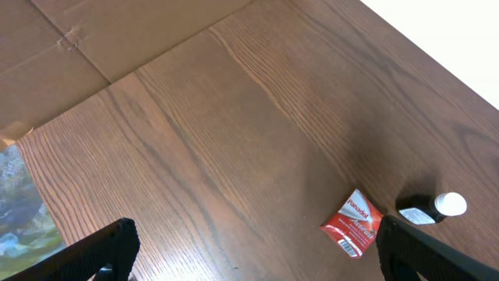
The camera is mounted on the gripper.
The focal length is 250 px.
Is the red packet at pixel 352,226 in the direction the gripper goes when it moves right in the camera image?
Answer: Yes
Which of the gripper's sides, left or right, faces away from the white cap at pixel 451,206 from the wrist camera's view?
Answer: Left
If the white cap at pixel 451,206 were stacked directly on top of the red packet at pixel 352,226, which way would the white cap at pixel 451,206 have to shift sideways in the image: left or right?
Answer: Left
